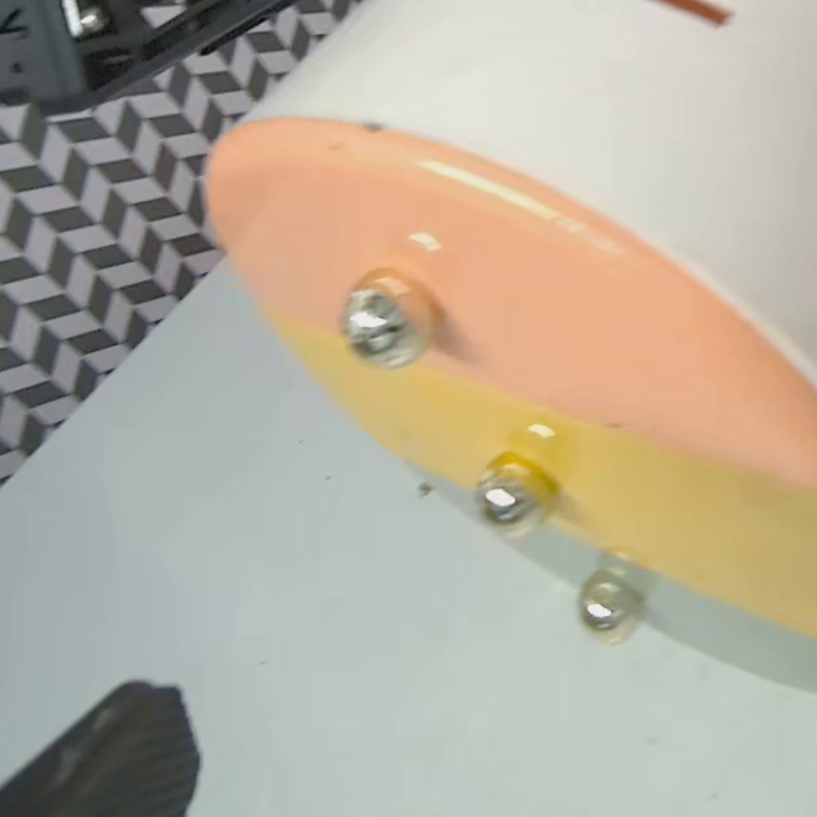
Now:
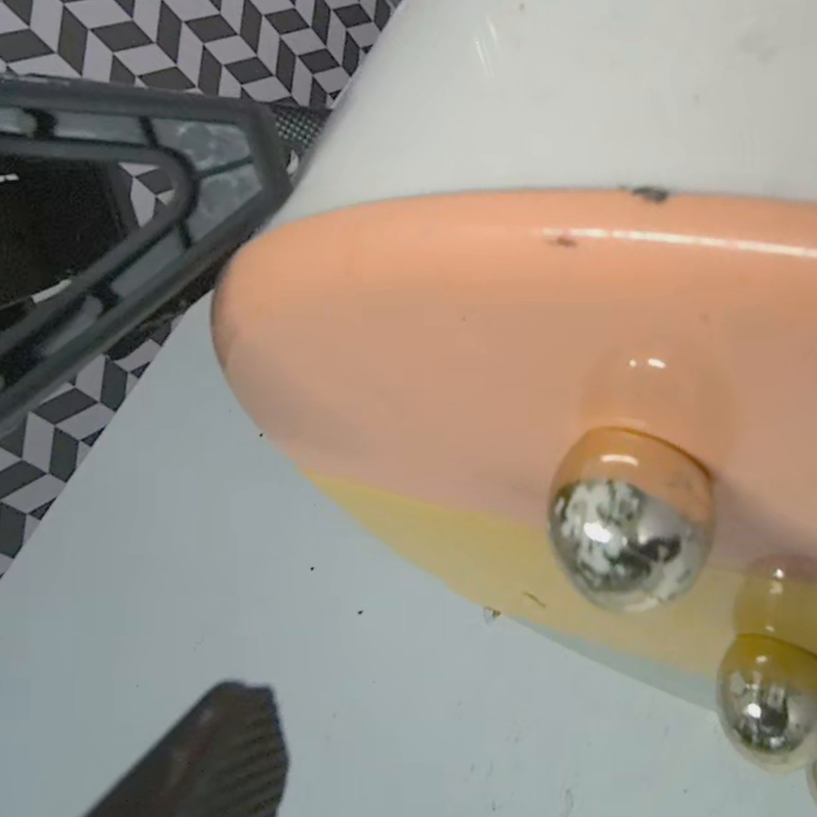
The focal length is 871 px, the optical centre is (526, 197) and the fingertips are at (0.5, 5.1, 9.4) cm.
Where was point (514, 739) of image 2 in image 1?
[417, 582]
